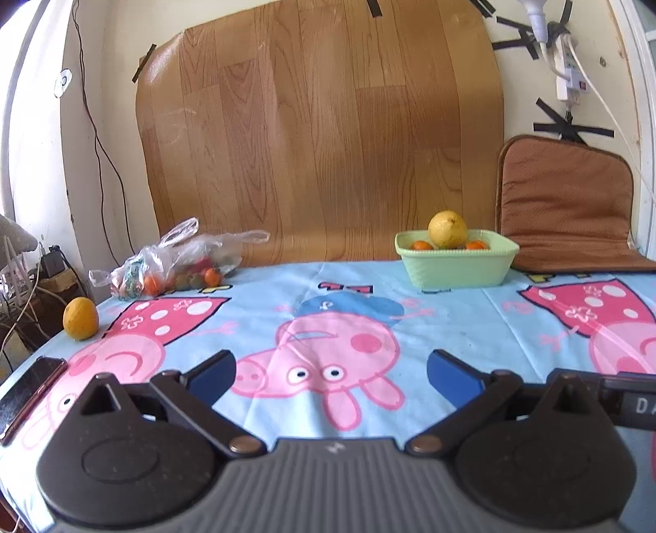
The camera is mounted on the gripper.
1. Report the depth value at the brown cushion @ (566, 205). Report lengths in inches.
Close to 18.4in.
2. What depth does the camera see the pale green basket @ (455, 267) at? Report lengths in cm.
Around 36.6cm.
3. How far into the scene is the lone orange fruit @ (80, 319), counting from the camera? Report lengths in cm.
32.5cm.
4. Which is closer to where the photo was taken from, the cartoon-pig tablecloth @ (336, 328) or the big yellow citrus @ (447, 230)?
That would be the cartoon-pig tablecloth.
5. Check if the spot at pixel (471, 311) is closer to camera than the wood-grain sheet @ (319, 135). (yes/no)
Yes
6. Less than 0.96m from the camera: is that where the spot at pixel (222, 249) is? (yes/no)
Yes
